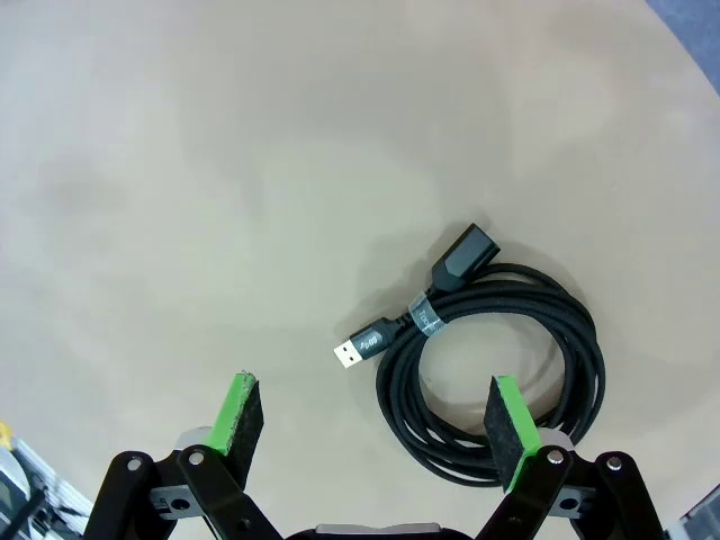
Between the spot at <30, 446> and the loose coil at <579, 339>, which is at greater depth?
spot at <30, 446>

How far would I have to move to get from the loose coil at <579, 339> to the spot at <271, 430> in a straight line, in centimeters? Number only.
18.7

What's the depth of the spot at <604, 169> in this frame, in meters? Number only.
0.168

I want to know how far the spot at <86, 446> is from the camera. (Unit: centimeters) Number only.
28.6

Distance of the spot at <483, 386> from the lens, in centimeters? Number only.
21.5

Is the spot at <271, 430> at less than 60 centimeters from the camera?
Yes.

